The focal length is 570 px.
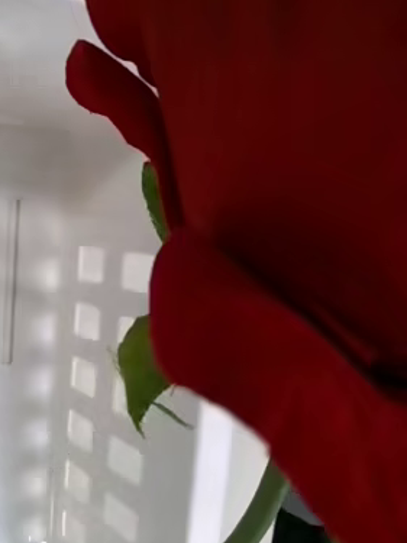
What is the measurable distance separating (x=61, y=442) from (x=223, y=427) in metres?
0.103

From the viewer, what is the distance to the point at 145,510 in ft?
0.690

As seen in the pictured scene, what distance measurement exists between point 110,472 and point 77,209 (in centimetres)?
11.7

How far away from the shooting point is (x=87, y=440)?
0.801 ft

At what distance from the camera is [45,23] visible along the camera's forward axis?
5.94 inches

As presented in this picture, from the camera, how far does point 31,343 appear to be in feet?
0.846

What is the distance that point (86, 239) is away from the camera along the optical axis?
9.93 inches

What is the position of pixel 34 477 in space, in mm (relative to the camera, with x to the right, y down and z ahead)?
(-82, 100, 262)

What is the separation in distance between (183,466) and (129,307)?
0.066m

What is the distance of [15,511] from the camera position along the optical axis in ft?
0.846

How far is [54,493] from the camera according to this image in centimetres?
26.4

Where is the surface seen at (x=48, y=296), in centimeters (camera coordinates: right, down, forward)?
(-7.2, 1.2, 26.1)

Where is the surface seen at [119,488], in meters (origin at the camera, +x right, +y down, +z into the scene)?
(-0.035, 0.090, 0.225)

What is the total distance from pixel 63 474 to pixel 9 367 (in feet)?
0.190

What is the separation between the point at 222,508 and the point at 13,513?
0.118m

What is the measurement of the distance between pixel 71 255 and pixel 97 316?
0.116ft

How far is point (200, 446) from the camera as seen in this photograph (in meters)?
0.190

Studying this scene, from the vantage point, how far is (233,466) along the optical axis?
209mm
